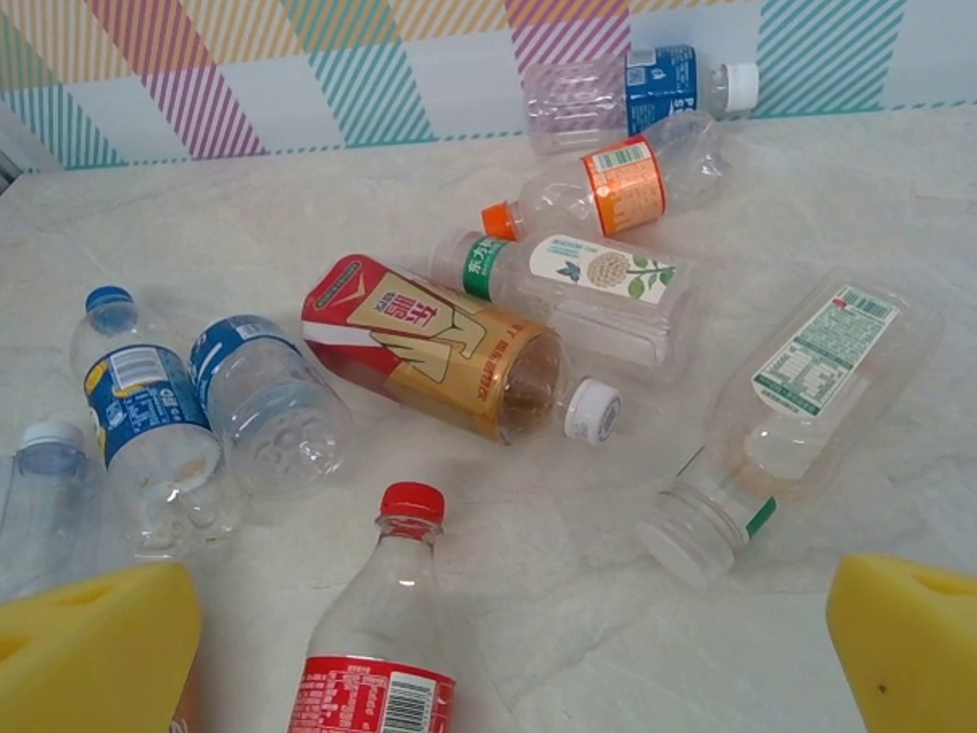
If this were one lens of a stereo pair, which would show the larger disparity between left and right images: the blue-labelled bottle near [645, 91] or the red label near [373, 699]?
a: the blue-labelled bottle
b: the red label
b
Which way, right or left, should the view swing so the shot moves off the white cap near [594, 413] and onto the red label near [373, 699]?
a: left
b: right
a
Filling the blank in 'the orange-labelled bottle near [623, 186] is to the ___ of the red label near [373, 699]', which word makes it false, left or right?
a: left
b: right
a
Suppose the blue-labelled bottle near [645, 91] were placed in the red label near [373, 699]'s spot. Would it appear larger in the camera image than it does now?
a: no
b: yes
b
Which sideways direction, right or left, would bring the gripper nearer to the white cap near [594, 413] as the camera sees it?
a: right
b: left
a
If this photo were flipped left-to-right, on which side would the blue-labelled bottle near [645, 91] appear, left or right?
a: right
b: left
b
